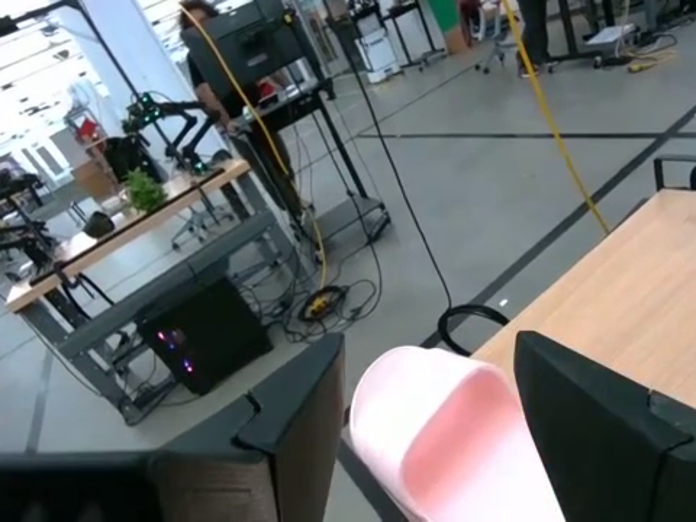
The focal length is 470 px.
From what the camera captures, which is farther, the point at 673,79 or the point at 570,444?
the point at 673,79

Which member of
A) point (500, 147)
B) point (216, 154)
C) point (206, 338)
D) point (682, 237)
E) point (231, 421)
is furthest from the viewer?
point (500, 147)

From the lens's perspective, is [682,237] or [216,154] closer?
[682,237]

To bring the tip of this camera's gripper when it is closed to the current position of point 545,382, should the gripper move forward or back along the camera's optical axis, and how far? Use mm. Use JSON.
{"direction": "back", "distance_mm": 22}

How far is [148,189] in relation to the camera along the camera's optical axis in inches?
94.59

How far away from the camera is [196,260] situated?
2.416 m

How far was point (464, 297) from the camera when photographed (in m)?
2.077

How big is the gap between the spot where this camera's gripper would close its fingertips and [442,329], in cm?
161.6

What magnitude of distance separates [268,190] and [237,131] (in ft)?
1.357

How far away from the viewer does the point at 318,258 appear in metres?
2.949

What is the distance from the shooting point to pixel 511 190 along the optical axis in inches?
105.63

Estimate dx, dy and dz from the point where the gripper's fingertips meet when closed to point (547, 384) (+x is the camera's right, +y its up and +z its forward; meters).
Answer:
(0.019, -0.003, -0.023)

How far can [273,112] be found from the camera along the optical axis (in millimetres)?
2617

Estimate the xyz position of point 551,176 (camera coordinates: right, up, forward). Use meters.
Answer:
(1.174, 0.490, 2.619)

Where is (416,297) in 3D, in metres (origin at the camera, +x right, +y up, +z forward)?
(0.337, -0.179, 2.261)

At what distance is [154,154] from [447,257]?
6.505 ft

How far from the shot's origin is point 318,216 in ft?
10.788

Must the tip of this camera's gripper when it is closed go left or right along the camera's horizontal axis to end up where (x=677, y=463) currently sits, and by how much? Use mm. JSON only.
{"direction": "right", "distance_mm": 21}

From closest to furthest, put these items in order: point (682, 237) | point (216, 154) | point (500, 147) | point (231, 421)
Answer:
point (231, 421), point (682, 237), point (216, 154), point (500, 147)

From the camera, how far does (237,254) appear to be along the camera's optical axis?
2799mm

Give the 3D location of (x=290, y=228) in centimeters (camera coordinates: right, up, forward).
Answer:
(-36.4, 21.1, 307.8)

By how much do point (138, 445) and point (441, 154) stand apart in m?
2.773

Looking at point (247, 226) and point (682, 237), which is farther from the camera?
point (247, 226)

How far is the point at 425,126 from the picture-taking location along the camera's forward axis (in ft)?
13.895

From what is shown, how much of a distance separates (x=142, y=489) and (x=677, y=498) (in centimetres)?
5.9

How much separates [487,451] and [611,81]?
390.0cm

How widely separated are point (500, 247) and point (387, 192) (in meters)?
1.324
